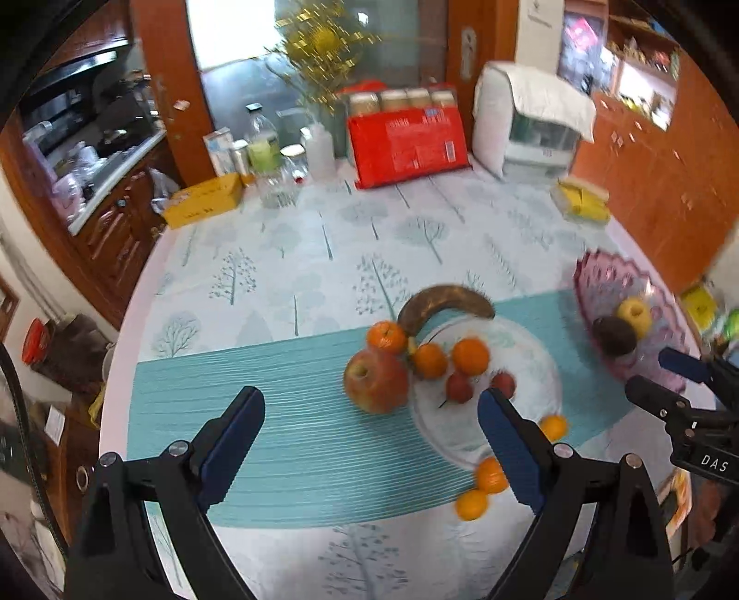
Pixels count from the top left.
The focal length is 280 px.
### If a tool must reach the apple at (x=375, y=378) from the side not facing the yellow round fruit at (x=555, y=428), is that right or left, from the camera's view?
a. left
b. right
a

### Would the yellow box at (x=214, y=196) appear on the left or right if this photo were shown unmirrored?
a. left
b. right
a

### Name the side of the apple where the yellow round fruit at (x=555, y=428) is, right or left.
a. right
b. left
a

